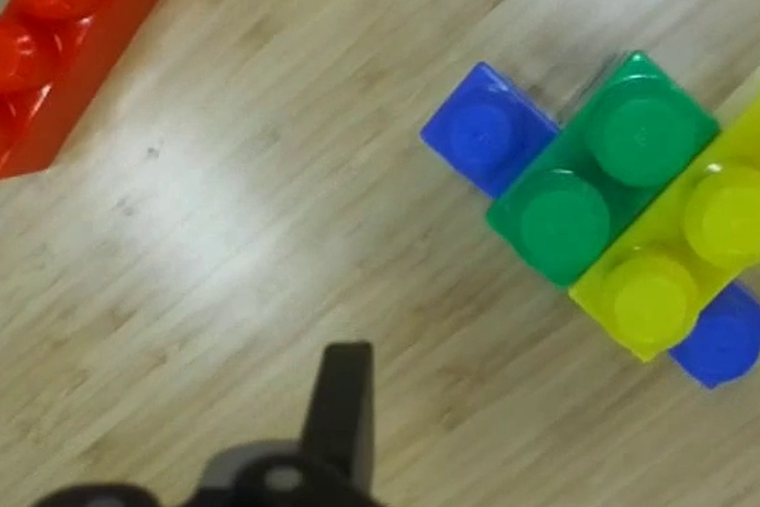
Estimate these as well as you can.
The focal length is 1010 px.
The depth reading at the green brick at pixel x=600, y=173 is 27 cm.
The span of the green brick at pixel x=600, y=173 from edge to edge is 3 cm.
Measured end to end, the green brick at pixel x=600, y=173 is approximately 6 cm.
